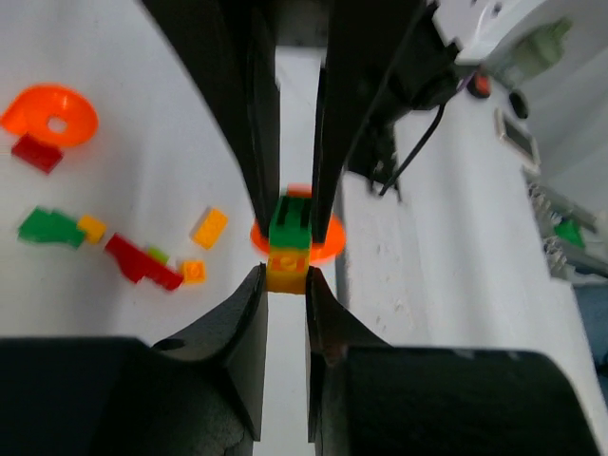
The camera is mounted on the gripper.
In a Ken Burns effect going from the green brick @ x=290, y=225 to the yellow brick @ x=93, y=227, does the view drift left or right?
left
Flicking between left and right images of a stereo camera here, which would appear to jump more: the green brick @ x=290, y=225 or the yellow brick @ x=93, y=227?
the green brick
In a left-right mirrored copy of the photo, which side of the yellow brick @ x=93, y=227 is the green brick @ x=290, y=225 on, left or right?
left
